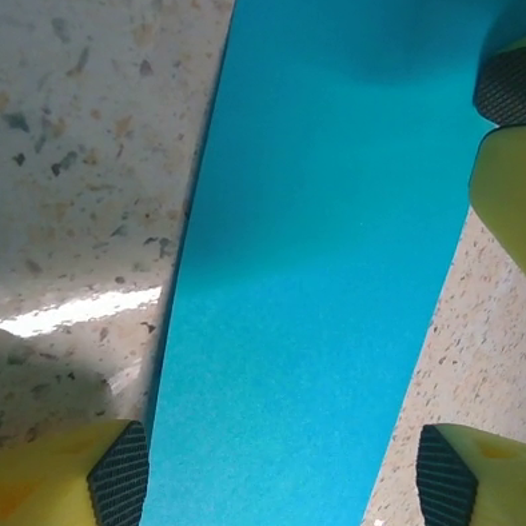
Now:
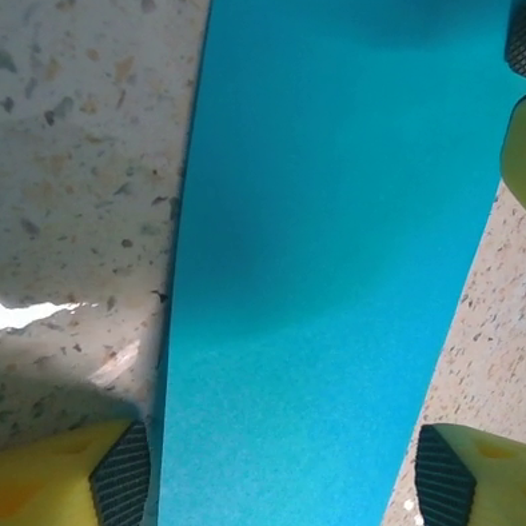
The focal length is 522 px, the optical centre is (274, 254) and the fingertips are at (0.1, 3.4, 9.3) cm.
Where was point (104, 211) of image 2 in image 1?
[101, 251]
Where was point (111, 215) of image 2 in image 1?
[106, 255]
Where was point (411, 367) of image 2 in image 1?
[380, 382]
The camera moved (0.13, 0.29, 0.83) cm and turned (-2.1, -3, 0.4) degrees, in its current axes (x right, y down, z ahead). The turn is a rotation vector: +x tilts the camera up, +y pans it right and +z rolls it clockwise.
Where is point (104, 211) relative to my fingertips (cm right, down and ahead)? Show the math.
In image 1: (101, 251)
Lens distortion: small
Without the rotation = (101, 251) rotated by (2.1, 3, -0.4) degrees = (131, 233)
Parallax in x = 131 - 104 = 27 px
Pixels from centre = 131 - 274 = -143 px
Depth = (focal length · move right - pixels from centre · move ahead) / parallax = (522 · 0.13 - (-143) · 0.83) / 27 = (67.86 - (-118.69)) / 27 = 186.55 / 27 = 6.9 cm
Right of the camera = (x - centre x) · depth / focal length = (104 - 274) · 6.9 / 522 = -2.2 cm
Down from the camera = (y - centre y) · depth / focal length = (211 - 254) · 6.9 / 522 = -0.6 cm
From the fingertips = (right, down, depth) - fingertips = (-2.2, -0.6, 6.9) - (0.1, 3.4, 9.3) = (-2.3, -4.0, -2.4) cm
Between the fingers? no
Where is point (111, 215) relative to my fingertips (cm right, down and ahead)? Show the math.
In image 1: (106, 255)
Lens distortion: small
Without the rotation = (106, 255) rotated by (2.1, 3, -0.4) degrees = (136, 237)
Parallax in x = 136 - 111 = 25 px
Pixels from centre = 136 - 274 = -138 px
Depth = (focal length · move right - pixels from centre · move ahead) / parallax = (522 · 0.13 - (-138) · 0.83) / 25 = (67.86 - (-114.54)) / 25 = 182.4 / 25 = 7.3 cm
Right of the camera = (x - centre x) · depth / focal length = (111 - 274) · 7.3 / 522 = -2.3 cm
Down from the camera = (y - centre y) · depth / focal length = (215 - 254) · 7.3 / 522 = -0.5 cm
From the fingertips = (right, down, depth) - fingertips = (-2.3, -0.5, 7.3) - (0.1, 3.4, 9.3) = (-2.4, -3.9, -2.0) cm
Between the fingers? no
